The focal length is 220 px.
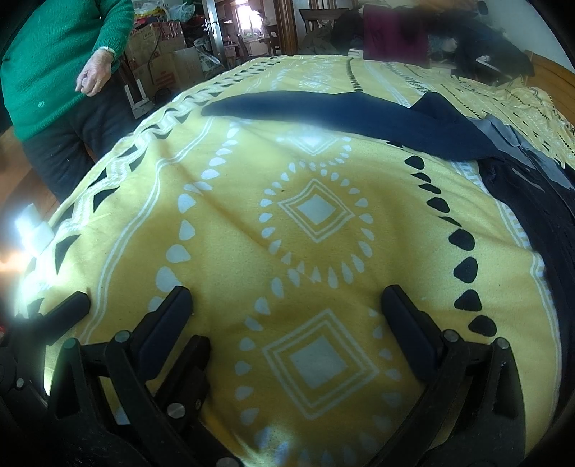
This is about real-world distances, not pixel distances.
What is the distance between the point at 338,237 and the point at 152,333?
0.102m

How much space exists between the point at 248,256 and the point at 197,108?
1.437 ft

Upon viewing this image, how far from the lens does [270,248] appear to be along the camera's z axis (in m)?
0.118

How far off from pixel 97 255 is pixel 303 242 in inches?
6.61

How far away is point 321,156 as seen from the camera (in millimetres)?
175

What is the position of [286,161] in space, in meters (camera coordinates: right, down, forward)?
(0.003, -0.058, 0.176)

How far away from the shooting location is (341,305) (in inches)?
3.73

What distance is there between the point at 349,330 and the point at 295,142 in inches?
6.70

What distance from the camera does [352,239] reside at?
118 mm

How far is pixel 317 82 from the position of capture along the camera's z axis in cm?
37.8

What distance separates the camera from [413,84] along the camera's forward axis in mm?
419

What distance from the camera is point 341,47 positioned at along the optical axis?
3.672ft

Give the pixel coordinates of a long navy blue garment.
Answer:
(341, 115)

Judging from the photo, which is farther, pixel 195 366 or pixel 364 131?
pixel 364 131

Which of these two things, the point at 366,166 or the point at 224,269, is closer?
the point at 224,269

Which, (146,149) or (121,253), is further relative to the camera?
(146,149)

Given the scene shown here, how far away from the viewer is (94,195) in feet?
0.768

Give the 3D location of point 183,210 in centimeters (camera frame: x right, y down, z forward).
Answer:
(-7.1, -1.5, 14.9)
